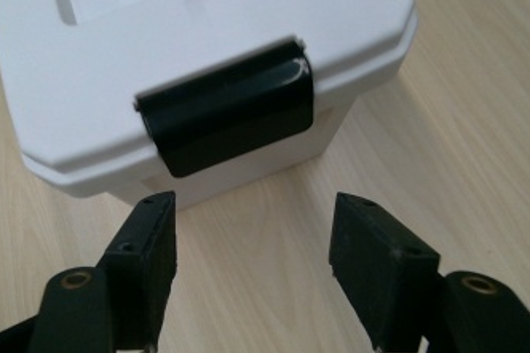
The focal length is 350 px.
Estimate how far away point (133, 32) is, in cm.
14.6
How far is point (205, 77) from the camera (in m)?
0.137
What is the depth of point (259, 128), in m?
0.144
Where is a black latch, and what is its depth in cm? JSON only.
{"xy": [225, 104], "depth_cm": 13.5}
